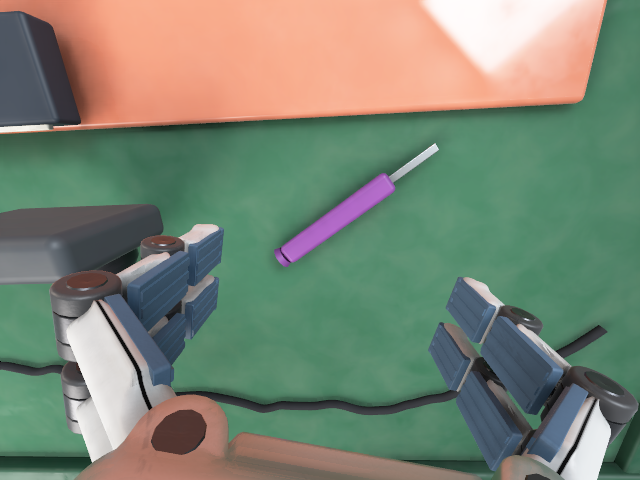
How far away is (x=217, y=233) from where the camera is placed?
0.129 metres

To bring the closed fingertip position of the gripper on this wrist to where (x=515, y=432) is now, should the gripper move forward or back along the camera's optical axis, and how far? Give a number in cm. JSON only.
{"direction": "back", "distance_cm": 5.4}

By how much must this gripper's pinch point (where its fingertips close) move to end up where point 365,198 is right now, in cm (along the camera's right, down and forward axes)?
(3.7, -6.7, 11.5)

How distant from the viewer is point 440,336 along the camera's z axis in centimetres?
14.4

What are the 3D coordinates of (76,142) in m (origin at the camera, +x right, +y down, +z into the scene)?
(-0.245, -0.098, 0.276)

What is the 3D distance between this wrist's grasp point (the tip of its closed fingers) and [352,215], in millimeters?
134

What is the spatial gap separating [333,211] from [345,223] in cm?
1.7

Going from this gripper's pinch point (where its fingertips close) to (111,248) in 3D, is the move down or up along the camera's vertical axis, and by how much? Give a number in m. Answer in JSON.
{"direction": "up", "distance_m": 0.022}

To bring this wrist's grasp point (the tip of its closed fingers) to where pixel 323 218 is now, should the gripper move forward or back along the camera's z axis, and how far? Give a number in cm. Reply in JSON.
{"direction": "forward", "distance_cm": 12.4}

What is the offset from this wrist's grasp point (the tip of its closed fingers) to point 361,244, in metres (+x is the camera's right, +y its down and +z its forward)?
(0.039, -0.023, 0.153)

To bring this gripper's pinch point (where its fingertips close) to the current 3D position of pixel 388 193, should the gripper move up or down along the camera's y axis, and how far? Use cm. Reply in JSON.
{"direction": "up", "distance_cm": 7.2}

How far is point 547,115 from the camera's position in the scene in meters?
0.252

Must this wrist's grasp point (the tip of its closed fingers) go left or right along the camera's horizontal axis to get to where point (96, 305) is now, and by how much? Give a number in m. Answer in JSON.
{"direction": "left", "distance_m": 0.062}

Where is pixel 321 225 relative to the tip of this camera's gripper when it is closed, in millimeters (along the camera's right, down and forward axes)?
(-5, -42, 125)

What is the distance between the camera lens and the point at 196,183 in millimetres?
285

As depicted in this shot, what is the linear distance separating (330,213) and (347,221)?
0.018 m

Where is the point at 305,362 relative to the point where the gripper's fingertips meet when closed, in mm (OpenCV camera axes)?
(-25, 131, 209)

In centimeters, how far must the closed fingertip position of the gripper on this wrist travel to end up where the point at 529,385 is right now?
8.6

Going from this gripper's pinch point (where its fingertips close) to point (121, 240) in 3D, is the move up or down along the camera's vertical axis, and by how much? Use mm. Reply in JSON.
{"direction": "up", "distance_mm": 27}

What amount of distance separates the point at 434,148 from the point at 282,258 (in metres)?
0.179
